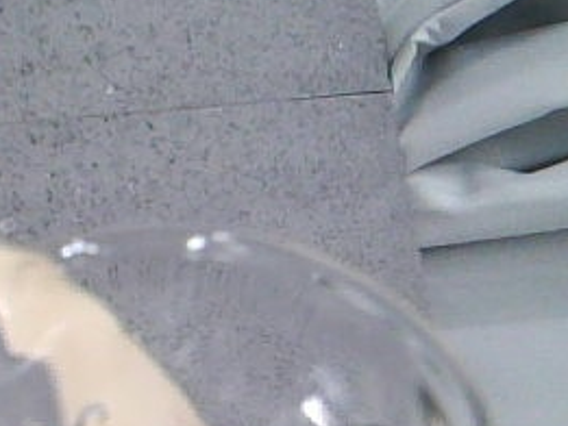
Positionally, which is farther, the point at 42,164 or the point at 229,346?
the point at 42,164

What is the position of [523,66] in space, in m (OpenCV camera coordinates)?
(0.113, -0.070, 0.530)

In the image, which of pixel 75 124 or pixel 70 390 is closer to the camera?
pixel 70 390

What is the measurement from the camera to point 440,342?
0.612m

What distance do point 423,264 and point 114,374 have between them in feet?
1.561

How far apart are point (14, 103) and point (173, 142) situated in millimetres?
83

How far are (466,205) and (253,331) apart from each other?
1.307ft

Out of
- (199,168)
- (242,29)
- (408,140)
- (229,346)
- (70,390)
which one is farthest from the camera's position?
(408,140)

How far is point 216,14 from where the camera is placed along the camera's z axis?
0.444m

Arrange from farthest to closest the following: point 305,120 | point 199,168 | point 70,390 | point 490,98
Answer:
1. point 490,98
2. point 305,120
3. point 199,168
4. point 70,390

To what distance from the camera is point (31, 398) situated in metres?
0.113

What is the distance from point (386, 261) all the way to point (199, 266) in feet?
1.127

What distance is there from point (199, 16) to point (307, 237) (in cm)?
11.3

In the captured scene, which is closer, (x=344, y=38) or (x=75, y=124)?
(x=75, y=124)

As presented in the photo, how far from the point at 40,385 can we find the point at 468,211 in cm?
45.6

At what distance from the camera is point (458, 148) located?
0.563 metres

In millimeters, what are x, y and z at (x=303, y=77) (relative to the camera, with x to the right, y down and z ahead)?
(9, -63, 498)

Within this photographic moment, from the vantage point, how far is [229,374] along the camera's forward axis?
15.9 cm

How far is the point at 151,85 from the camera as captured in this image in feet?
1.312

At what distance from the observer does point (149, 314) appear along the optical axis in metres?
0.174

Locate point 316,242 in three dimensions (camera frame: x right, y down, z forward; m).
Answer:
(0.015, 0.013, 0.487)

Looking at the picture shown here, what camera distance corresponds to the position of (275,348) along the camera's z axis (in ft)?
0.546

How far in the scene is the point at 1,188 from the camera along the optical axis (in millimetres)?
326
